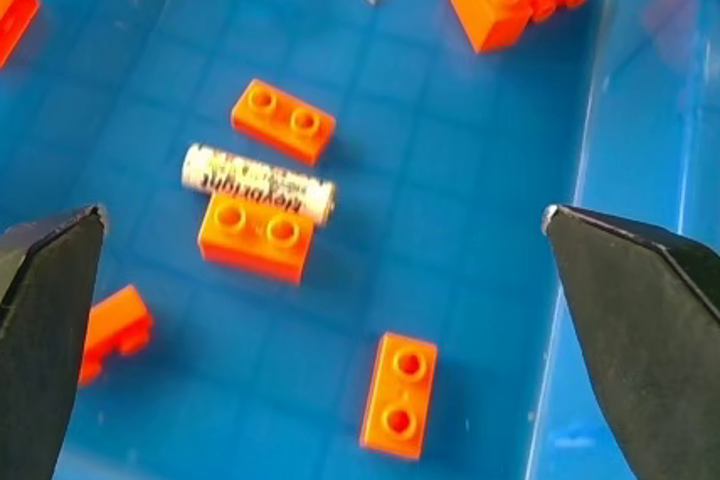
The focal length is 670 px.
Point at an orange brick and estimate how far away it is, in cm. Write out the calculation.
Position in the image: (401, 386)
Edges: (389, 451), (411, 339)
Size in the image = √((411 - 389)² + (451 - 339)²) = 114 px
Actual size ≈ 2.9 cm
Depth = focal length · actual size / size in the image = 670 · 2.9 / 114 = 17.0 cm
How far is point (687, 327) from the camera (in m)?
0.07
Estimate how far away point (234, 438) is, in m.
0.18
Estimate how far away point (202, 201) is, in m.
0.20
